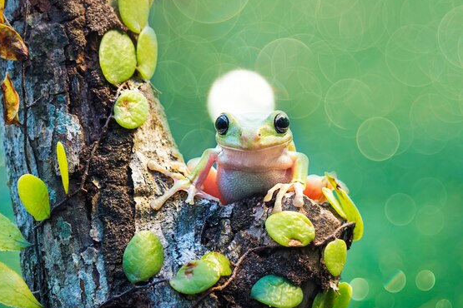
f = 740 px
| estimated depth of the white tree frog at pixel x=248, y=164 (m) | 0.263 |
